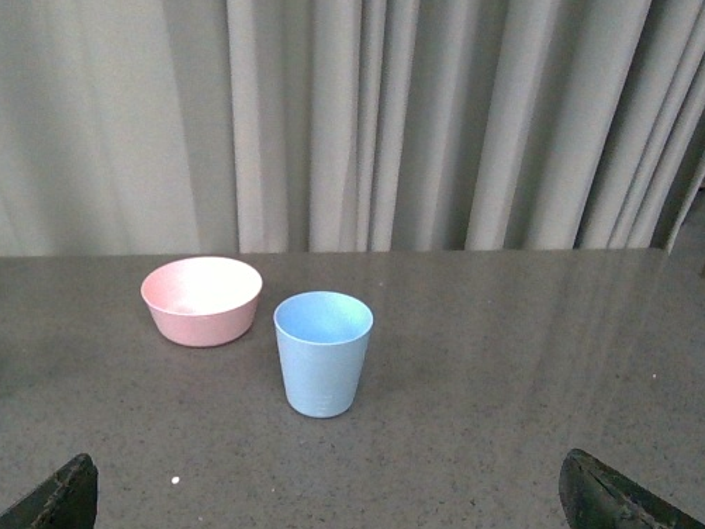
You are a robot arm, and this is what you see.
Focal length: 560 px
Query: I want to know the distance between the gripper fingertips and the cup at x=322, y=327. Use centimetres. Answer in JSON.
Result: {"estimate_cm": 37.6}
